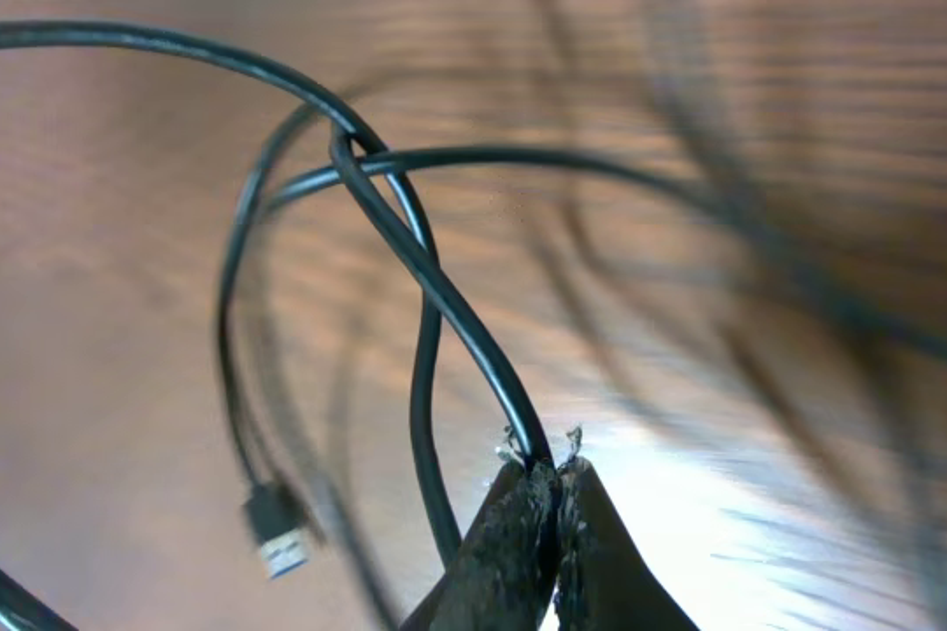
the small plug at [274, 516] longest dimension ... 0.033 m
